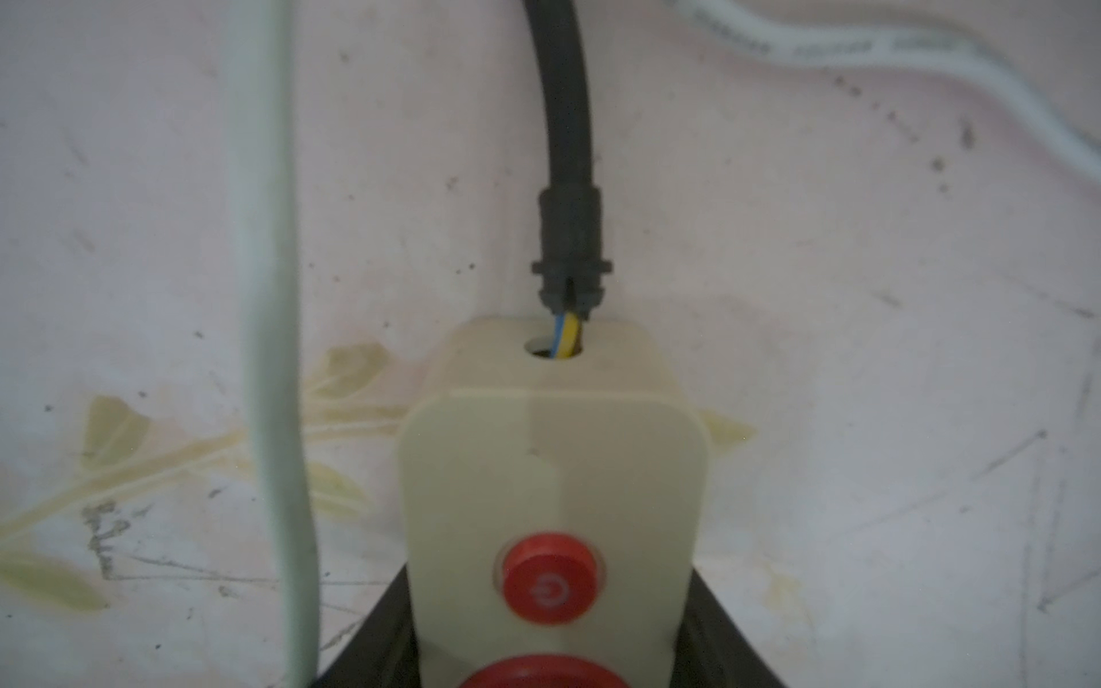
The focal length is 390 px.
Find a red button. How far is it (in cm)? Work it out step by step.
Position in the image: (548, 571)
Opposite edges: (501, 578), (598, 578)
Apparent span = 598 - 501 = 97 px
Physical span: about 1.6 cm
Distance = focal length * physical span / apparent span = 390 * 1.6 / 97 = 6.4 cm
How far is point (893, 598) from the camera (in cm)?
10.8
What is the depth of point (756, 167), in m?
0.073
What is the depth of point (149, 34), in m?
0.063
